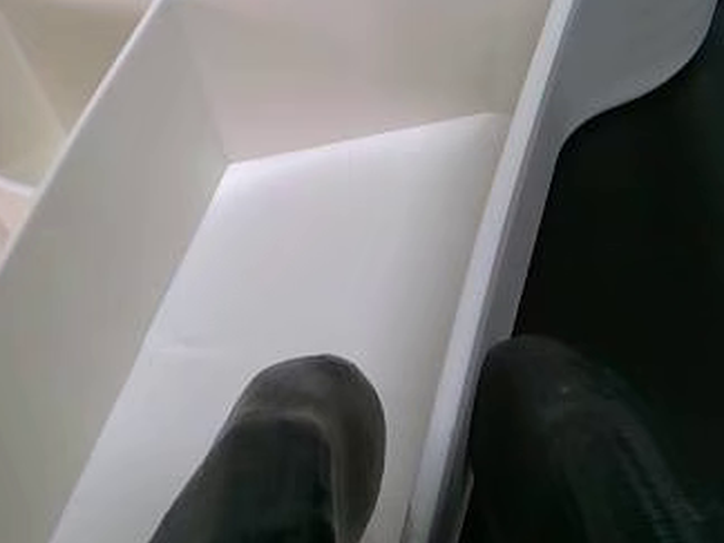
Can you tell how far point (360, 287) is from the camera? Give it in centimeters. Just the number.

15.2

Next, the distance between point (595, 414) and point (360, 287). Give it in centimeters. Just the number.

8.2

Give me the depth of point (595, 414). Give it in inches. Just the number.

2.9

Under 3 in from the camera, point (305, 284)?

no

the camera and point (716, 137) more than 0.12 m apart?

yes

